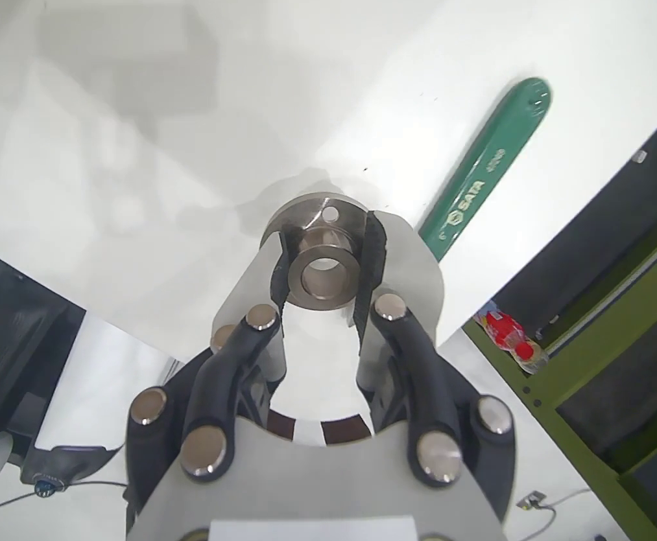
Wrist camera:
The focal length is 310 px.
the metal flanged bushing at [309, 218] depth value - 0.125 m
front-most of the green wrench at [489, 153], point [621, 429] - the green wrench at [489, 153]
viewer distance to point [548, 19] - 0.128 m
